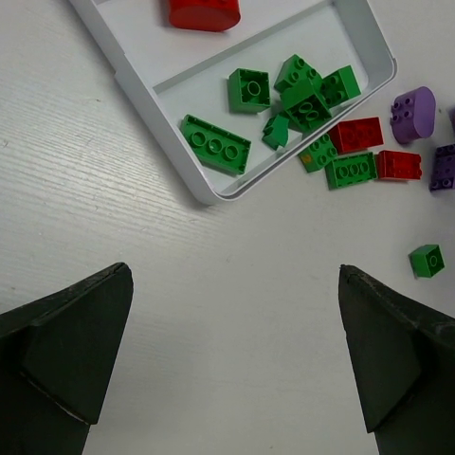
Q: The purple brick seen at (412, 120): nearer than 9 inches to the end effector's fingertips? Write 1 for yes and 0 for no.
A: 0
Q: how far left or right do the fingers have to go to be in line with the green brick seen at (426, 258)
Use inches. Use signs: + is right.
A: 8.7
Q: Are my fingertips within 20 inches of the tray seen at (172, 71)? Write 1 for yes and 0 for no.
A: 1
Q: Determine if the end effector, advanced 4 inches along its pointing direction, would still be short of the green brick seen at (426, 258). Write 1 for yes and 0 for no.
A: 1
